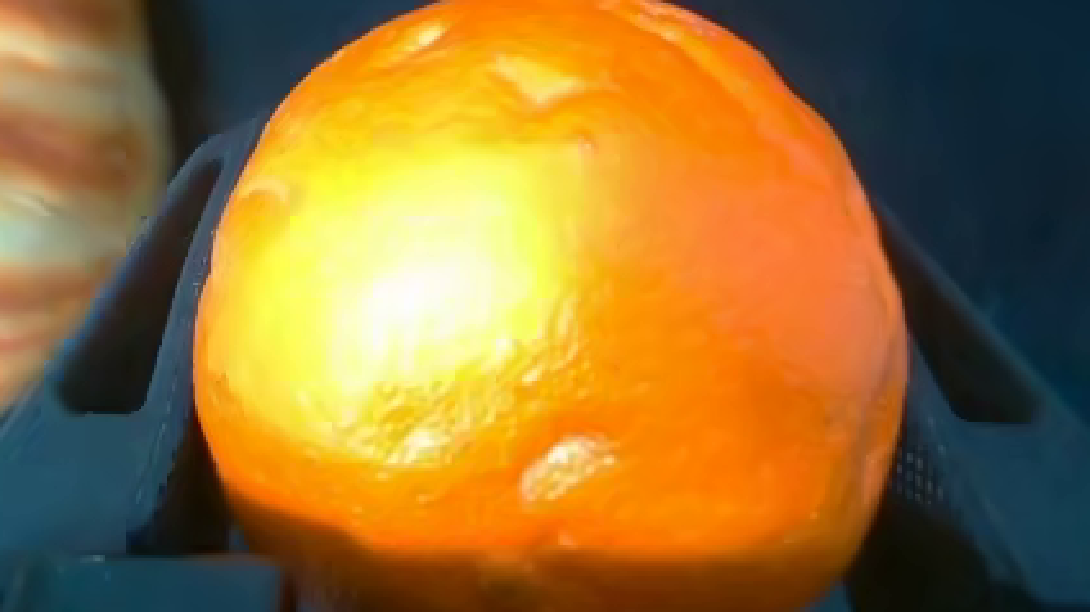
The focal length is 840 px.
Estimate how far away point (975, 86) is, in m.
0.16
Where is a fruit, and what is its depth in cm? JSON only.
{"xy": [548, 374], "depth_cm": 6.2}
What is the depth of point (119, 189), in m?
0.16
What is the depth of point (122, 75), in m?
0.16
